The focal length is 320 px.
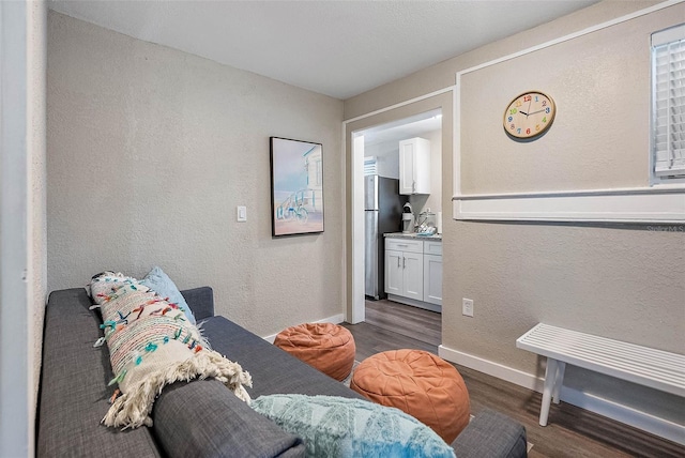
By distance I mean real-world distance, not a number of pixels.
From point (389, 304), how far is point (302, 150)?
2.36m

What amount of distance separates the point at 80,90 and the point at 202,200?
0.95 meters

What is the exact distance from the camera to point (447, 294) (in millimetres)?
2592

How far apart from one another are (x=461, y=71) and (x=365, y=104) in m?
1.01

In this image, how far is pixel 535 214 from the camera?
82.9 inches

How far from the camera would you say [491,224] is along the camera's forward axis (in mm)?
2330

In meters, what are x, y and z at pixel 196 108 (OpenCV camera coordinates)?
(-1.09, -0.90, 2.40)

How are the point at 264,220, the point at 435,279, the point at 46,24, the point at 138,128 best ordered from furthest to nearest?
the point at 435,279
the point at 264,220
the point at 138,128
the point at 46,24

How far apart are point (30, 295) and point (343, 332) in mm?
1741

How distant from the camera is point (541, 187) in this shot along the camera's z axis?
2.10 metres

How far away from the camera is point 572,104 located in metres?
1.96

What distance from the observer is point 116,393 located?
0.74m

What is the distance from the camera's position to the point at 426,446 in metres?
0.61

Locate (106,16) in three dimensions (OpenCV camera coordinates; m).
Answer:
(-1.40, -1.26, 1.91)

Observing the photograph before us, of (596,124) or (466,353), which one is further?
(466,353)

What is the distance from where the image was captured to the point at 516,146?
7.22 feet

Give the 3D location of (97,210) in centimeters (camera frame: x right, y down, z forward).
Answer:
(-152, -12, 199)

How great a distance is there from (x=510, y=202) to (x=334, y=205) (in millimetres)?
1680

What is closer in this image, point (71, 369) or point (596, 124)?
point (71, 369)

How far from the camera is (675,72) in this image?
66.1 inches

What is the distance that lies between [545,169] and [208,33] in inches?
93.4

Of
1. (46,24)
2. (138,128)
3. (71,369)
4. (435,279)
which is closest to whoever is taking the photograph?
(71,369)

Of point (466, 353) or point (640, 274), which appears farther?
point (466, 353)
